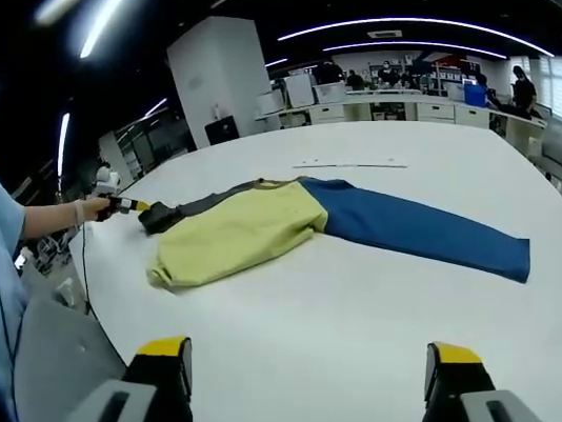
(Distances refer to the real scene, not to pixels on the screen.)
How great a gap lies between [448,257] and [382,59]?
6171 mm

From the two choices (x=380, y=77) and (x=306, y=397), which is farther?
(x=380, y=77)

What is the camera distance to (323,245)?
0.290m

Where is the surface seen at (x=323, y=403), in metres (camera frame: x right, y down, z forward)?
(0.031, 0.157, 0.130)

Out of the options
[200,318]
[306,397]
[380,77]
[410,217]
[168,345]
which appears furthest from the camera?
[380,77]

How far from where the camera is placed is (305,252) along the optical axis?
0.950ft

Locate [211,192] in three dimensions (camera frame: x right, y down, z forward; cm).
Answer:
(-20.3, -5.8, 62.6)

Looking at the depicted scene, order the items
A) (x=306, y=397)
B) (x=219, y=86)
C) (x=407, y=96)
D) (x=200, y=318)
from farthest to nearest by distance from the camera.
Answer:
(x=219, y=86) > (x=407, y=96) > (x=200, y=318) > (x=306, y=397)

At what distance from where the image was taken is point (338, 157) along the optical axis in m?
0.576

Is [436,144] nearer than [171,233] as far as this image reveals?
No

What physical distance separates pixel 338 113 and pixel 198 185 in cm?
192.0

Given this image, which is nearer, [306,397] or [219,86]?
[306,397]

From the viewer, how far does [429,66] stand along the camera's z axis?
3.738 metres

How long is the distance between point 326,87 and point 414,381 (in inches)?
98.76

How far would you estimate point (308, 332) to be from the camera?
0.634 feet

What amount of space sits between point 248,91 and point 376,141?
2745 millimetres

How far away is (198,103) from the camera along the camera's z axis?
9.200 ft

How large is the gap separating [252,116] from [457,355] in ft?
10.408

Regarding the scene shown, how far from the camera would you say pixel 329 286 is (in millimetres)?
231

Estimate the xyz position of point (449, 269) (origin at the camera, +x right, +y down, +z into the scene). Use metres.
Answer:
(0.186, 0.061, 0.189)

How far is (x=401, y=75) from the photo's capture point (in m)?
4.223

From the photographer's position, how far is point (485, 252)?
189mm

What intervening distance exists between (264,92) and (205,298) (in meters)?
3.411
